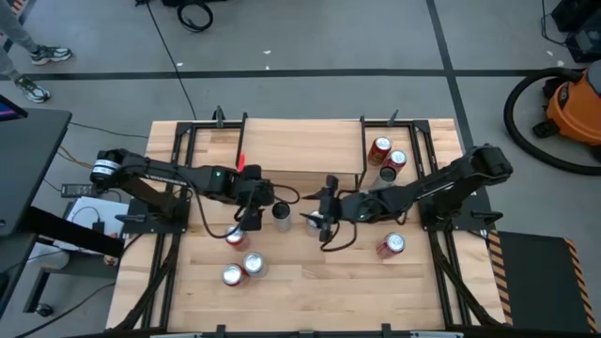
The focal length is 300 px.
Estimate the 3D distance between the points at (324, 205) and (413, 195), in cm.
21.5
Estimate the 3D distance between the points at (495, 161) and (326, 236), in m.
0.432
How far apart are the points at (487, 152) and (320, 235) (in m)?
0.442
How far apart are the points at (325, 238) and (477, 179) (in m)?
0.384
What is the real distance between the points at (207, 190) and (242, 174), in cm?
19.9
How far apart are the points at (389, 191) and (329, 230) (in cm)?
18.5
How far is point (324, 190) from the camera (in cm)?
82.1
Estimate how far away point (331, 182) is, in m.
0.809
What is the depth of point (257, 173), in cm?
85.6
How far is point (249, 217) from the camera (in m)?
0.831
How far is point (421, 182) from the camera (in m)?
0.710
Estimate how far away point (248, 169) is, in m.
0.861
